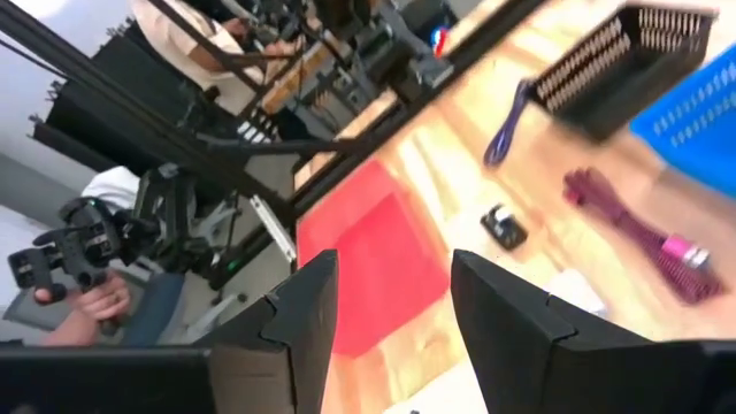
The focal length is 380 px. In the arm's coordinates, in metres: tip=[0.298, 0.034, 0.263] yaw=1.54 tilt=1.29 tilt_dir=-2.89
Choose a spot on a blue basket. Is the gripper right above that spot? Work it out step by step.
Blue basket: at (685, 125)
Spot straight below the gripper: below the picture
Offset right in the picture ≈ 0.135 m
Offset up in the picture ≈ 0.227 m
Picture right, in the arm's axes = (cos(yaw), sin(yaw)) = (cos(1.54), sin(1.54)) = (0.031, 1.000)
Picture up, in the arm's axes = (-sin(yaw), cos(yaw)) = (-1.000, 0.031)
Move = offset right × picture right + offset up × picture up = 0.135 × (0.031, 1.000) + 0.227 × (-1.000, 0.031) = (-0.223, 0.142) m
New position = tip + move = (0.298, 0.034) + (-0.223, 0.142) = (0.075, 0.176) m
Distance to move = √((-0.223)² + 0.142²) = 0.264 m
Lined up (within 0.02 m)? 0.264 ≥ 0.02, so no
